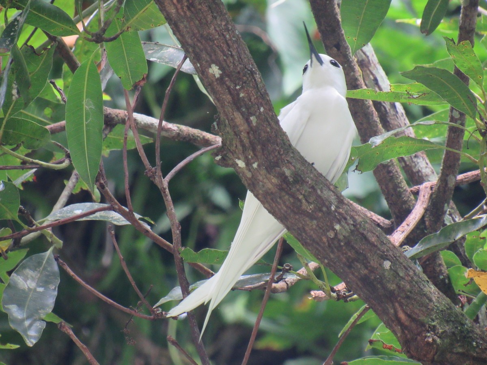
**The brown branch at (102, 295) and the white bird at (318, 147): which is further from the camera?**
the white bird

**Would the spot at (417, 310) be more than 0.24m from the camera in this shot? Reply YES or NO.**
YES

